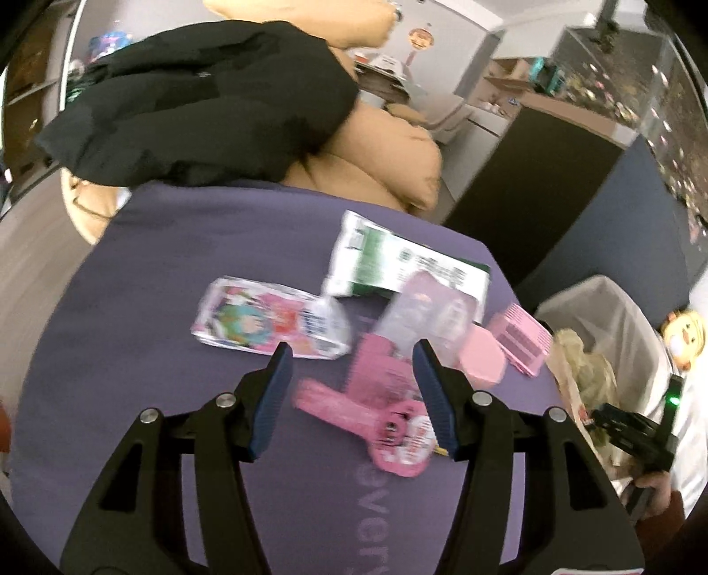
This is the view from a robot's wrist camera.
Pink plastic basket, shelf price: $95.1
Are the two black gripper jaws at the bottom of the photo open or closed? Open, held apart
How far is the translucent blister pack at <424, 314> from where the picture was taken? 21.2 cm
Is the pink wrapper at <367, 418> in excess of 29 cm from the lens? Reply YES or NO. NO
Which is nearer to the camera, would you say: the spot at <328, 121> or the pink slotted tray at <522, 338>? the pink slotted tray at <522, 338>
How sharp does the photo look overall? It is a little soft and blurry, with fine print hard to read.
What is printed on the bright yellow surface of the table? The table surface is purple, not yellow
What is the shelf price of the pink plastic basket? $95.1
Of the purple tabletop at <155, 354> and the pink box at <482, 358>, which lies nearer to the camera? the purple tabletop
